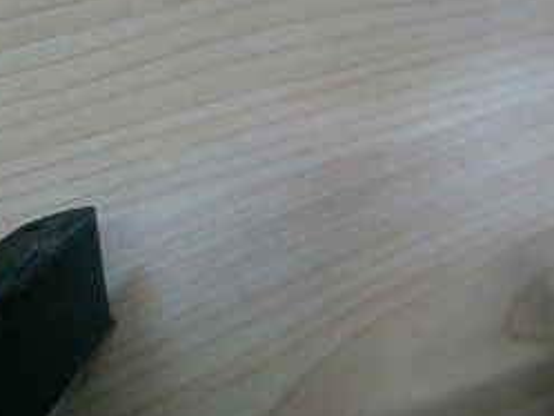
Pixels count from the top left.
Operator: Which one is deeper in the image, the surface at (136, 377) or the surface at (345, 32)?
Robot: the surface at (345, 32)
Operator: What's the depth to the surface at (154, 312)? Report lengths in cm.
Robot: 9.8 centimeters
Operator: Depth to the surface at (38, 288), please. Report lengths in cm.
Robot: 6.8 centimeters
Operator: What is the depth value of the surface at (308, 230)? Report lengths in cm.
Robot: 10.5 centimeters
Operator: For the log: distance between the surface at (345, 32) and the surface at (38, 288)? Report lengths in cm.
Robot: 9.8 centimeters
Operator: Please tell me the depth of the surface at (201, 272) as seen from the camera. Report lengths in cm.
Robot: 10.2 centimeters
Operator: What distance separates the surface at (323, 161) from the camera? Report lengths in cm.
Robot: 11.2 centimeters
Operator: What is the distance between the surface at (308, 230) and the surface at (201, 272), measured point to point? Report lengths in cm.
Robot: 2.4 centimeters
